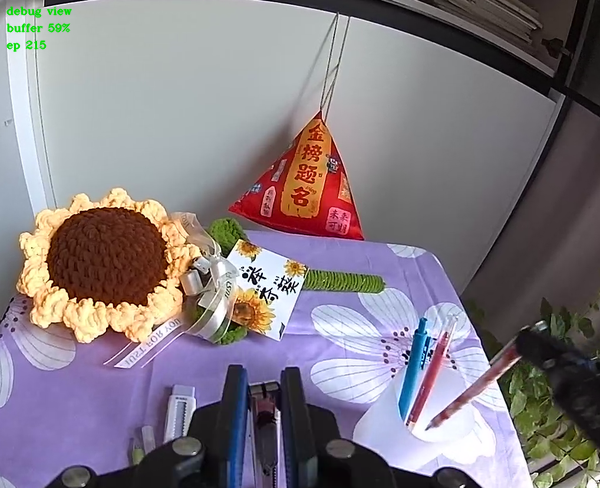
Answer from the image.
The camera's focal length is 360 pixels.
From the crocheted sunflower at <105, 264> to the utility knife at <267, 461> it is 10.4 inches.
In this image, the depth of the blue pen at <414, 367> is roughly 9.5 inches.
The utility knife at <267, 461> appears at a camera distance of 4.5 inches.
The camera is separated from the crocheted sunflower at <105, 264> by 11.9 inches.
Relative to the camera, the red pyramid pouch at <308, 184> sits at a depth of 21.5 inches.
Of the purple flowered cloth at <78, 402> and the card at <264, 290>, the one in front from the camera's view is the purple flowered cloth.
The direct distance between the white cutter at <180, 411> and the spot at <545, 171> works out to 37.3 inches.
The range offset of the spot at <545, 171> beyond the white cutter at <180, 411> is 19.5 inches.
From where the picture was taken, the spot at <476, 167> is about 28.5 inches away.
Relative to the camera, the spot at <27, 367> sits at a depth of 10.4 inches.
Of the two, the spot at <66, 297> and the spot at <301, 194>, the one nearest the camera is the spot at <66, 297>.
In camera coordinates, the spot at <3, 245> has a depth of 22.8 inches.
